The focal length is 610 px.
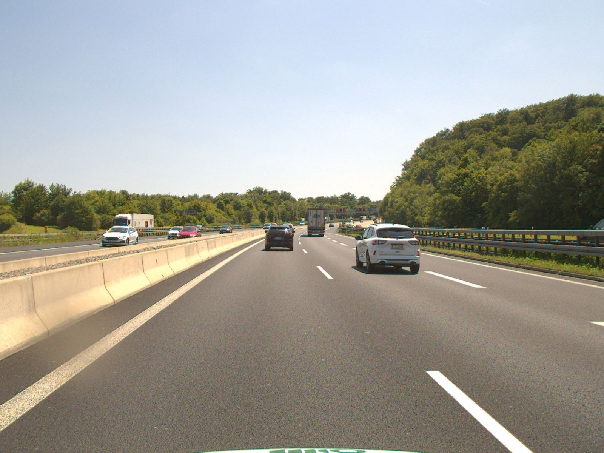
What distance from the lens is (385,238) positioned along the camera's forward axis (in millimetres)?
19930

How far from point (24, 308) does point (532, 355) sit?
645 cm

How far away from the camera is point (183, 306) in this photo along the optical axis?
1140cm

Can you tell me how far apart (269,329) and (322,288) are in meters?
6.08

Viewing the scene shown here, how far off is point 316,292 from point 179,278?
5069 millimetres

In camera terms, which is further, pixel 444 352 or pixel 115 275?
pixel 115 275

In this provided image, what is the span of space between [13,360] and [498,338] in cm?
635

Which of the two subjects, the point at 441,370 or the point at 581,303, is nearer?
the point at 441,370

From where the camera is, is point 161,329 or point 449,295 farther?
point 449,295

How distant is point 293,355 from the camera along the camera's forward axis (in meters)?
7.26

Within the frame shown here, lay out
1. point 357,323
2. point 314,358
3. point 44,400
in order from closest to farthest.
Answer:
point 44,400
point 314,358
point 357,323

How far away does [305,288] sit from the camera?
15.2m

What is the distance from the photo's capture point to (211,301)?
12374mm

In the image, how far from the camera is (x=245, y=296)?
44.6 feet

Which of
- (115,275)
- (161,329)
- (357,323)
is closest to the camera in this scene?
(161,329)

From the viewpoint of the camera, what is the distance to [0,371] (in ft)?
20.5

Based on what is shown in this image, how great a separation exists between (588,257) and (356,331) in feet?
56.1

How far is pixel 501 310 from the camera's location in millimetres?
11662

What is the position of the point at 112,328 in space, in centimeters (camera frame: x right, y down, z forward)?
(-285, 147, 910)

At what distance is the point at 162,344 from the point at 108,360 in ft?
3.40

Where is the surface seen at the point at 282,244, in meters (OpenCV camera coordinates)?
(-1.23, 1.06, 37.37)

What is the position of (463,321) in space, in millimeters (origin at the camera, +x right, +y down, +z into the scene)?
(2727, 1527, 10390)

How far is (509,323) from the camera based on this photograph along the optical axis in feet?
32.9
